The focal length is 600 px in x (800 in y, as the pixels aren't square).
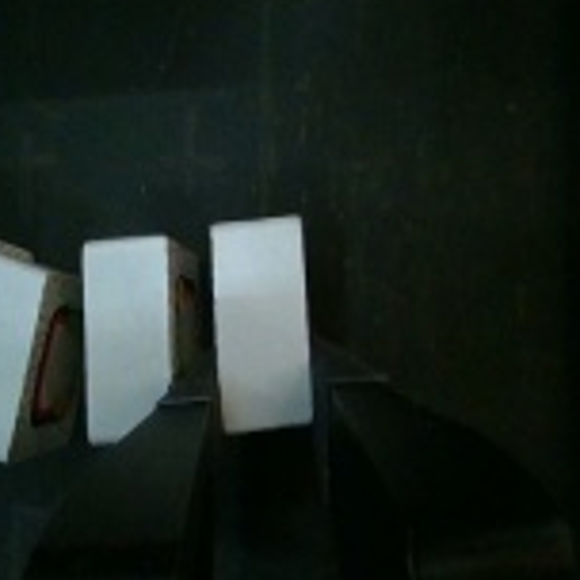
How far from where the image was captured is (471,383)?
6.40 inches

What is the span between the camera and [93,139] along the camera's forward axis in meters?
0.172

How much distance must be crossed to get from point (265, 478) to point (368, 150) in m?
0.074

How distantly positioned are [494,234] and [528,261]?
0.010 meters

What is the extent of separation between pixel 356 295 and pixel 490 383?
0.039m

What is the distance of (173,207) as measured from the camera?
6.69 inches

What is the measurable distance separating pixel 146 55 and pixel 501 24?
0.100 m

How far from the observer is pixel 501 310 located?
0.534ft

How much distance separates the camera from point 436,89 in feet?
0.546

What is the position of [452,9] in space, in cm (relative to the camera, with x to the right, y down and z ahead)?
(4.5, -5.8, 16.7)

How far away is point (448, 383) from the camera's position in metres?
0.163

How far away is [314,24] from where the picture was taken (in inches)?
6.67

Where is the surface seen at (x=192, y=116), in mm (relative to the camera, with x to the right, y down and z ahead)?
(-28, -37, 171)

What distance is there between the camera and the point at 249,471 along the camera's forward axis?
0.544ft

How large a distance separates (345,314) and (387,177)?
31 mm

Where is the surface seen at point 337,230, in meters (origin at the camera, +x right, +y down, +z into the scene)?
(0.013, -0.012, 0.167)

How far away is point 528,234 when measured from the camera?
0.535ft
